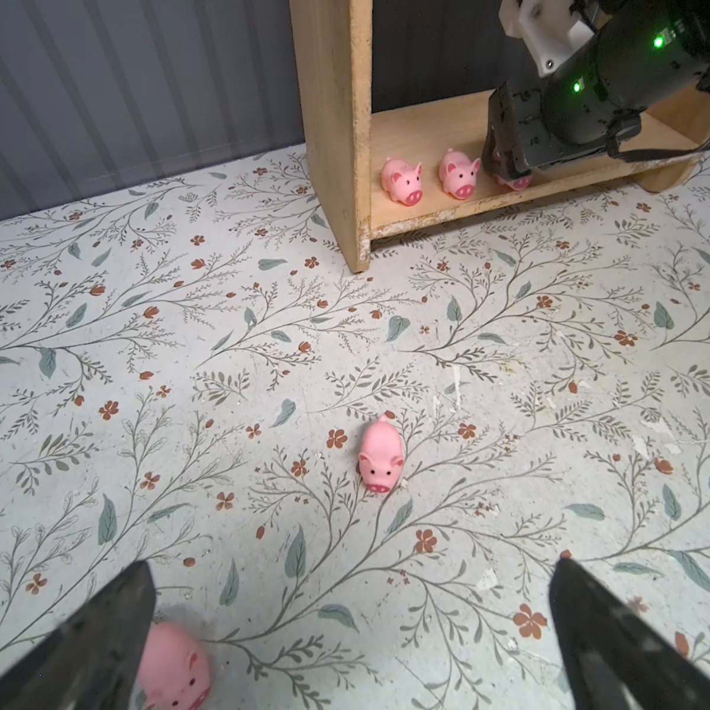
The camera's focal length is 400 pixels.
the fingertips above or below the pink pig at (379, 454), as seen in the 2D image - Below
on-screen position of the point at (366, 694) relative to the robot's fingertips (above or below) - Below
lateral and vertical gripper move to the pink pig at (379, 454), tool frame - Right: 2.3 cm and down: 10.0 cm
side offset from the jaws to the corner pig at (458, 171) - Right: 10.4 cm
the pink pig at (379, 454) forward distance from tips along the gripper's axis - 16.3 cm
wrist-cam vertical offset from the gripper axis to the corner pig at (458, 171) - Up: 6.4 cm
